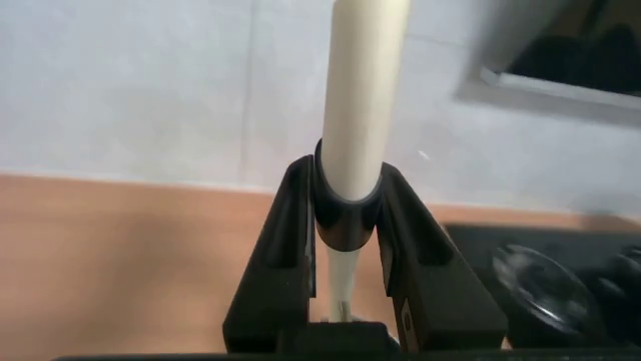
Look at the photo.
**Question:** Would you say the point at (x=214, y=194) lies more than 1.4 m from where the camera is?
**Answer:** No

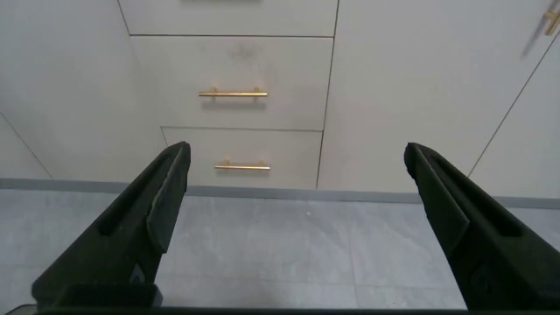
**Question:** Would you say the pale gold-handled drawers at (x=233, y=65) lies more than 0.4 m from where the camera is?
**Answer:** Yes

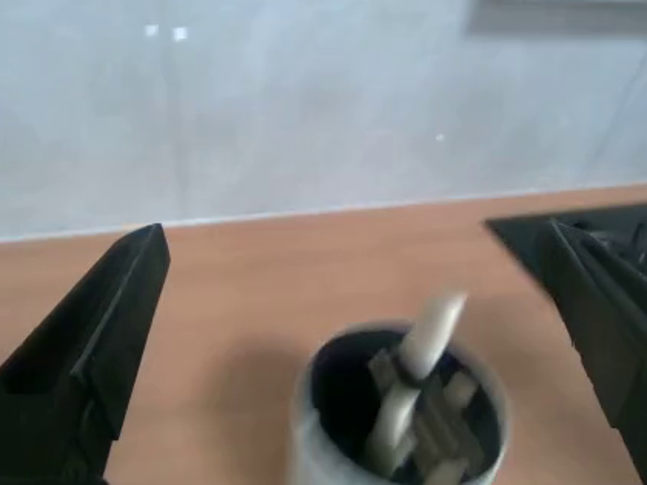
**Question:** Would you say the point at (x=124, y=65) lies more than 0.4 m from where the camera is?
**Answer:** Yes

